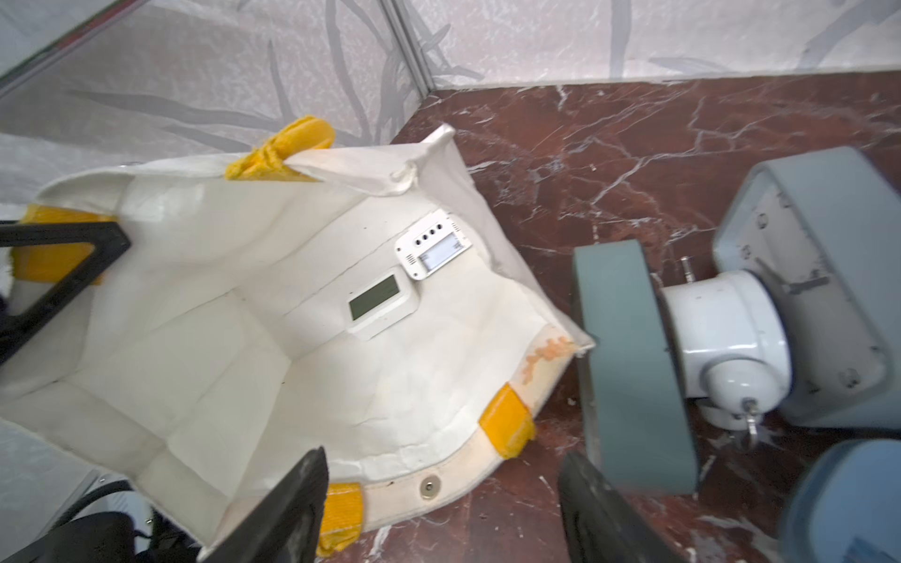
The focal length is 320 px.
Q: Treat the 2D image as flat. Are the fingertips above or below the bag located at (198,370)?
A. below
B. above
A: A. below
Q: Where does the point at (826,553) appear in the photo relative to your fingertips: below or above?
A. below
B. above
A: A. below
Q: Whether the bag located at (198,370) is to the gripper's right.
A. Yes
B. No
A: B. No
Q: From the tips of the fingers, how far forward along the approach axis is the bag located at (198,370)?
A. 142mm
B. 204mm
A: A. 142mm
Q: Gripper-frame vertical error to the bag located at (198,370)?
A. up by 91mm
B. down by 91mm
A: B. down by 91mm
